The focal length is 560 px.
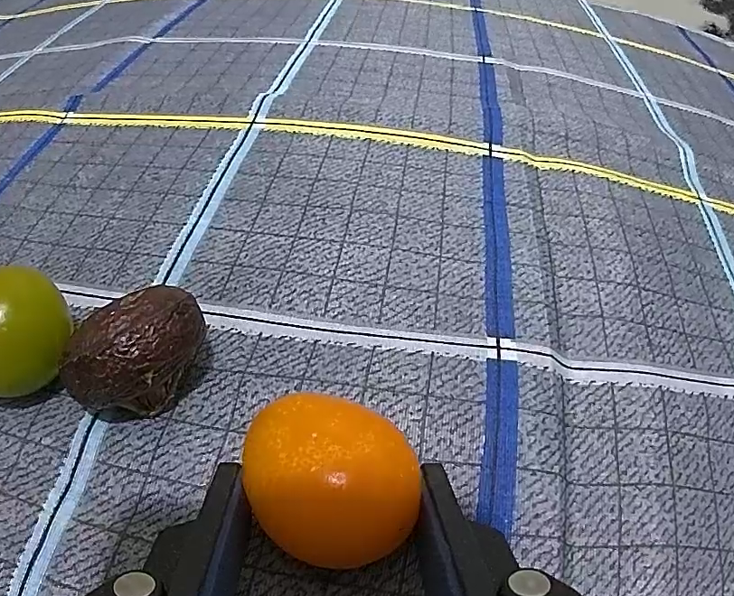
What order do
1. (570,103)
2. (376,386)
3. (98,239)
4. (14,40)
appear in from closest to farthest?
(376,386) < (98,239) < (570,103) < (14,40)

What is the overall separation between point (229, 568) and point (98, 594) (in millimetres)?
25

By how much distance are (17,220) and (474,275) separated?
0.581ft

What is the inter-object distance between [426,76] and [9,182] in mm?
216

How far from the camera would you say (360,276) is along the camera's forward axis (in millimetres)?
175

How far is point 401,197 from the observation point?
0.671 ft

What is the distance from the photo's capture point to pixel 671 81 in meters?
0.325

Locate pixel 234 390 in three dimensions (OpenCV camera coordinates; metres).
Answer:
(-0.035, 0.025, 0.145)

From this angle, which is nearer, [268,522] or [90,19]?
[268,522]

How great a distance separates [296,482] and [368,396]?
0.050 metres

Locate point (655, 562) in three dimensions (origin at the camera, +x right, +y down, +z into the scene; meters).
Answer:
(0.074, 0.064, 0.114)

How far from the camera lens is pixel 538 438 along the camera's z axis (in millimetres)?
138

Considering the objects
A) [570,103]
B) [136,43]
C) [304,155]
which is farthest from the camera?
[136,43]

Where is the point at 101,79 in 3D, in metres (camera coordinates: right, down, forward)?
(-0.150, -0.129, 0.278)

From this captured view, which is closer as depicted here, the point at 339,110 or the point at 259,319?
the point at 259,319

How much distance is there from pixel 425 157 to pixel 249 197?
0.075 m

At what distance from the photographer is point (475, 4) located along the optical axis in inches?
15.29

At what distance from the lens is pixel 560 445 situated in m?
0.137

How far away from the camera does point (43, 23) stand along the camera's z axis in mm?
373

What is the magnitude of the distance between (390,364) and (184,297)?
0.059 meters

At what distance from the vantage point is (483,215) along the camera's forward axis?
20.0 cm

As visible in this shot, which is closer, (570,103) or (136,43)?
(570,103)

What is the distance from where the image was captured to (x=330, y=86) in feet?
0.879
